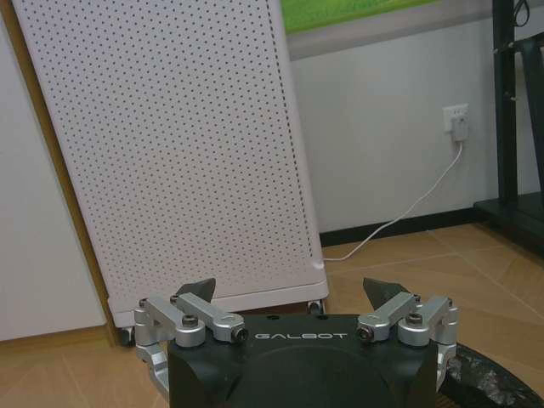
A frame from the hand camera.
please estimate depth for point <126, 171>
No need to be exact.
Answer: Approximately 763 millimeters.
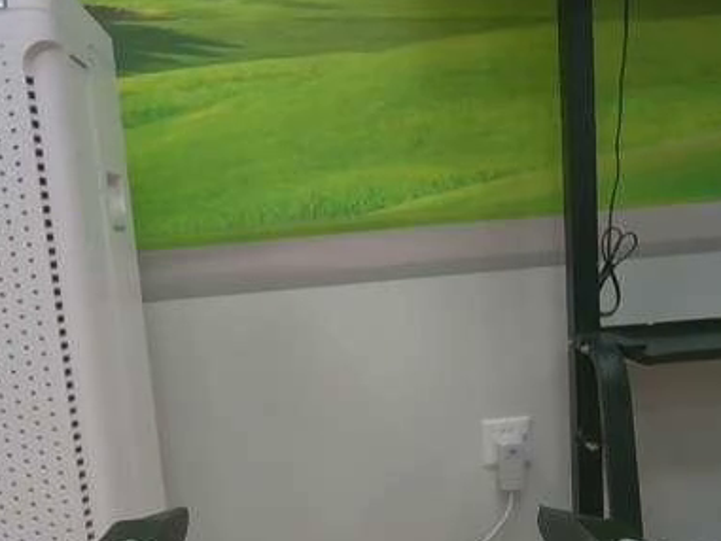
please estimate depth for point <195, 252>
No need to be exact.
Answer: Approximately 1233 millimeters.
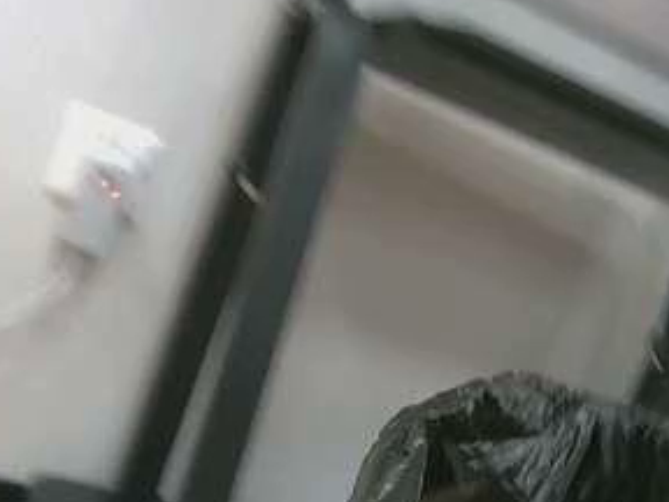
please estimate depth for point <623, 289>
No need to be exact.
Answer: Approximately 1113 millimeters.
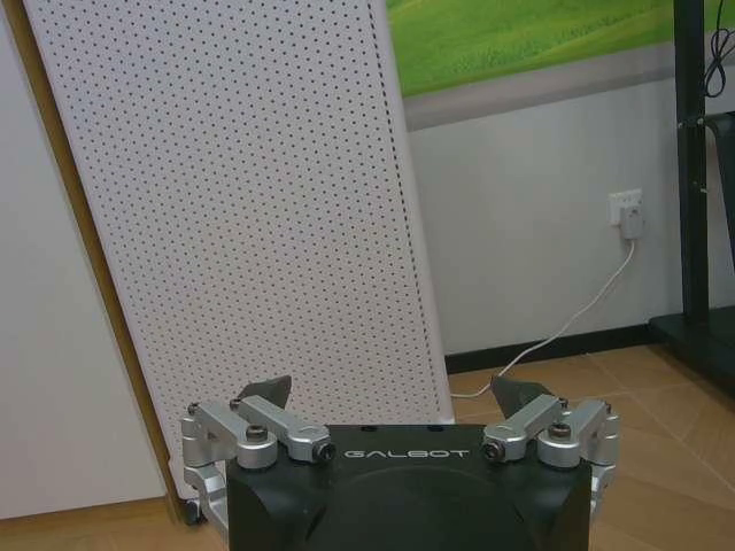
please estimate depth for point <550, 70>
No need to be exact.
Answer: Approximately 1110 millimeters.
